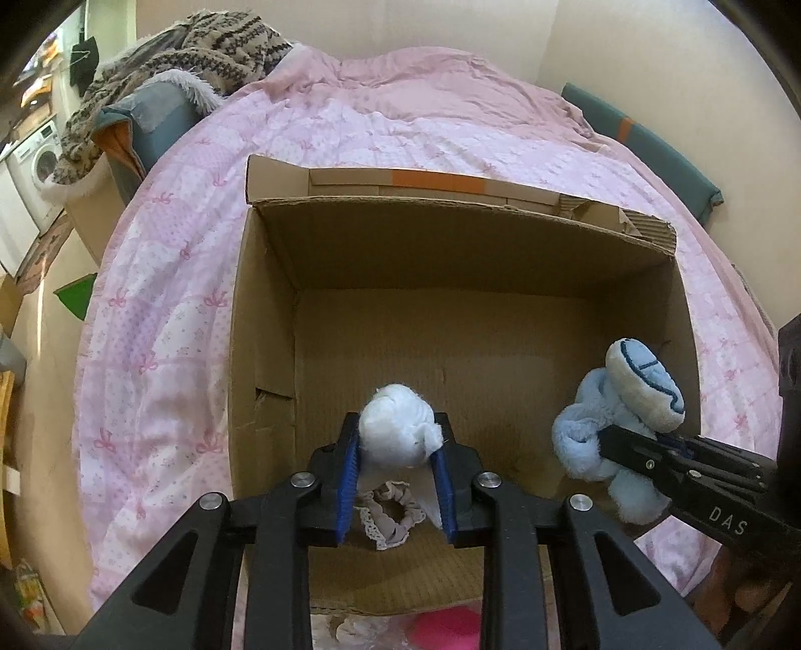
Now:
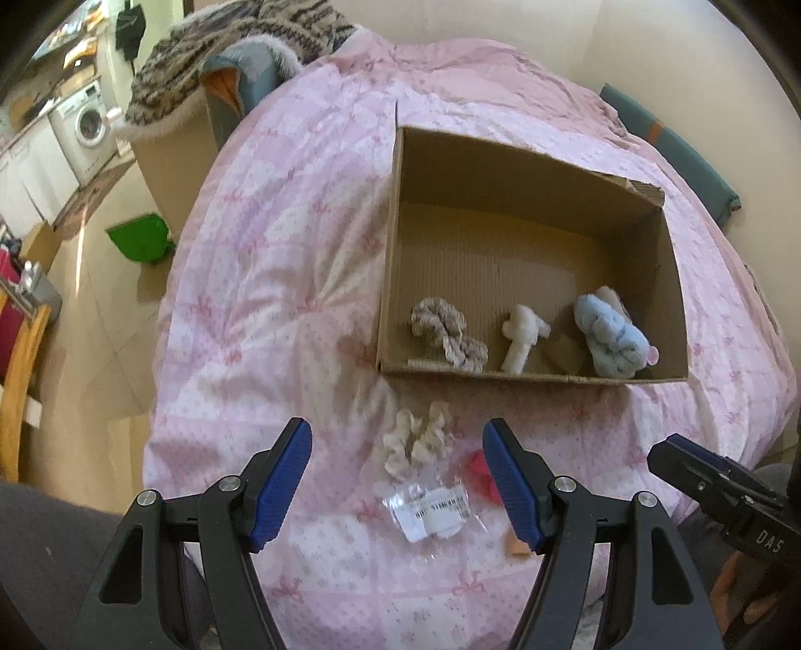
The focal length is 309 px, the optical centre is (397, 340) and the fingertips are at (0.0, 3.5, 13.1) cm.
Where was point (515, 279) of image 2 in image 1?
[468, 385]
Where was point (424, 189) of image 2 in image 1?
[322, 270]
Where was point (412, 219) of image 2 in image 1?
[314, 318]
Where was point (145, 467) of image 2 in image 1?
[94, 604]
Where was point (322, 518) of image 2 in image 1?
out of view
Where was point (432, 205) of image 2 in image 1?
[341, 289]
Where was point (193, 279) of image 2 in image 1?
[90, 409]
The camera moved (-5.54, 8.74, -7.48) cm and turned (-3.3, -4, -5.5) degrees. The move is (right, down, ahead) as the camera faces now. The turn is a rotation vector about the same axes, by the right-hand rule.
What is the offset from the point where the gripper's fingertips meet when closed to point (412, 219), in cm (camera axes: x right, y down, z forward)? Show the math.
Match in image 1: (314, 318)
Lens distortion: too large to triangulate
Depth by eye: about 29.2 cm
Right of the camera: about 1.6 cm
Down from the camera: about -12.1 cm
From the fingertips = (right, down, depth) - fingertips = (1.6, -12.1, 29.2) - (0.0, 3.5, 13.1) = (1.6, -15.6, 16.1) cm
Is that point where the fingertips would close? no
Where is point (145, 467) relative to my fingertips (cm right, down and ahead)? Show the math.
Match in image 1: (94, 604)
Lens distortion: too large to triangulate
Depth by eye: about 17.4 cm
Right of the camera: about -20.7 cm
Down from the camera: about 10.5 cm
From the fingertips = (right, down, depth) - fingertips = (-20.7, 10.5, 17.4) - (0.0, 3.5, 13.1) = (-20.7, 7.0, 4.3) cm
Is that point where the fingertips would close? no
